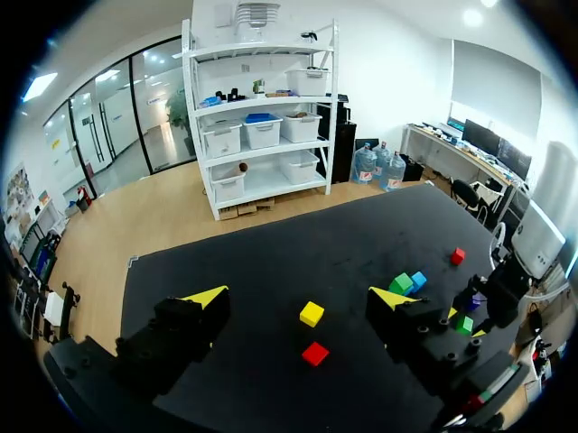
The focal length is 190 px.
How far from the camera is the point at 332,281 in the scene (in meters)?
0.368

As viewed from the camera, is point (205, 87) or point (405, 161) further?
point (405, 161)

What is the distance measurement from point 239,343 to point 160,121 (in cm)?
322.3

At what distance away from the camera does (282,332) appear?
0.941 feet

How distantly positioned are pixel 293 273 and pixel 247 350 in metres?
0.183

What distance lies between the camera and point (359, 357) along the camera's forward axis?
0.245 m

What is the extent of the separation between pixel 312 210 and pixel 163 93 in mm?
2765

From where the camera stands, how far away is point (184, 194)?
79.13 inches

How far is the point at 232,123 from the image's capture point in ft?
4.357

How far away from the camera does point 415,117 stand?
6.912ft

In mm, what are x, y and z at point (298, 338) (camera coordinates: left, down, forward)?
(-2, 201, 278)

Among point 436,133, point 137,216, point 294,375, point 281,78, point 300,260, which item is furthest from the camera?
point 436,133

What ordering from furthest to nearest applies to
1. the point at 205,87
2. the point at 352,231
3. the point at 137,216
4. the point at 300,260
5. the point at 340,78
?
the point at 137,216
the point at 340,78
the point at 205,87
the point at 352,231
the point at 300,260

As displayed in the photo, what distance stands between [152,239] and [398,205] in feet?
6.460

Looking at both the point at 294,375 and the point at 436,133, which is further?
the point at 436,133

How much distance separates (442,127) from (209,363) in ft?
10.751

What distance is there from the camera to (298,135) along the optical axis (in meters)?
1.495

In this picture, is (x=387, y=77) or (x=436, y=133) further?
(x=436, y=133)

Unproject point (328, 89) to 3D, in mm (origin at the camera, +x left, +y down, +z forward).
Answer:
(-318, -1352, 1610)

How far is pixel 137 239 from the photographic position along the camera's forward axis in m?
1.428

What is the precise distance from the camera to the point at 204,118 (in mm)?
1436

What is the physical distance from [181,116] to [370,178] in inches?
112.65

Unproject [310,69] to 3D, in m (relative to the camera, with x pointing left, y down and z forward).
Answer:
(-0.096, -1.143, 1.095)
